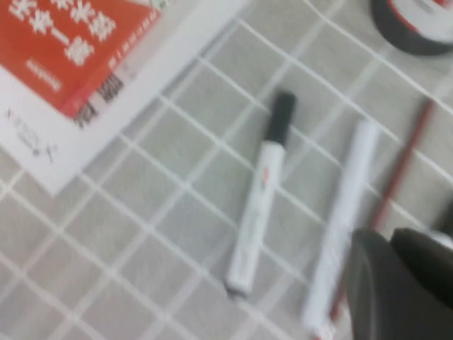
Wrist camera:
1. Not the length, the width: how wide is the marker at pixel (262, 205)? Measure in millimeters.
It's about 18 mm across.
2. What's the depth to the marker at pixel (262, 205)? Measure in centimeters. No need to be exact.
About 29 cm from the camera.
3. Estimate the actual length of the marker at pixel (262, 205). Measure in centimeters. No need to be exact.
My estimate is 14 cm.
